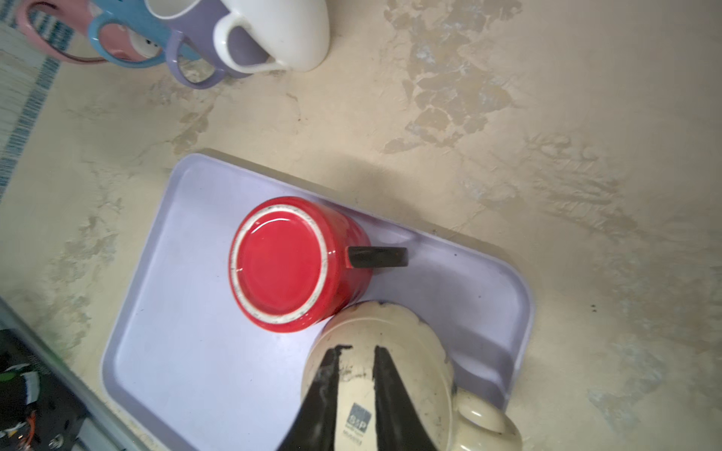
From the camera's view, the beige mug at 414,352 is located, with respect to the hand, on the right.
direction to move the lilac tray at 175,352 to reach the beige mug at 414,352, left or right: right
To reach the lilac tray at 175,352, the red mug at 288,262 would have to move horizontally in the image, toward the left.
Considering only the image's vertical axis, the way the red mug at 288,262 lies from the lilac tray at 175,352 is up.
the lilac tray at 175,352 is the destination; in depth from the camera, the red mug at 288,262 goes farther
the beige mug at 414,352 is the destination; in depth from the camera, the lilac tray at 175,352 goes closer
The answer for where the red mug at 288,262 is vertically in the image relative to the beige mug at 414,352 is up.
